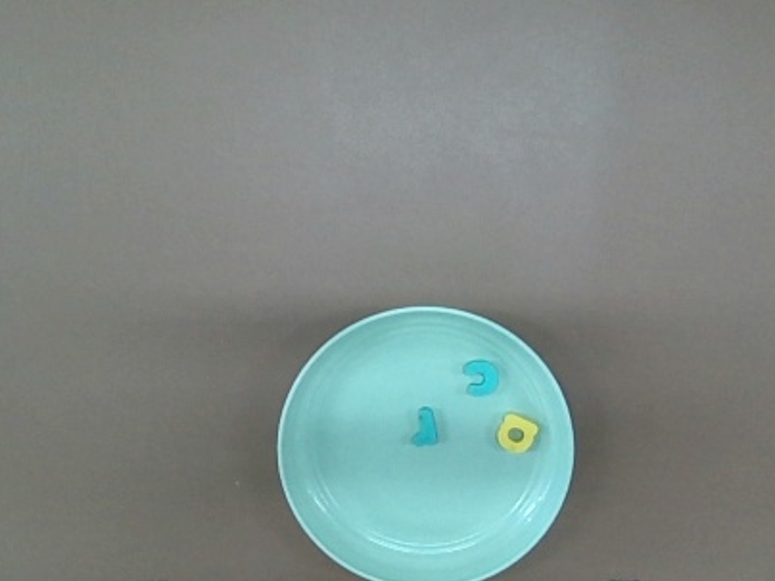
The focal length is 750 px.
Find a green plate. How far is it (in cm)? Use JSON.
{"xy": [438, 514], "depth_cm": 52.1}
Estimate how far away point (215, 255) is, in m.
0.500
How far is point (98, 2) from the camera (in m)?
0.475
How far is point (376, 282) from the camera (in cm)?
50.3
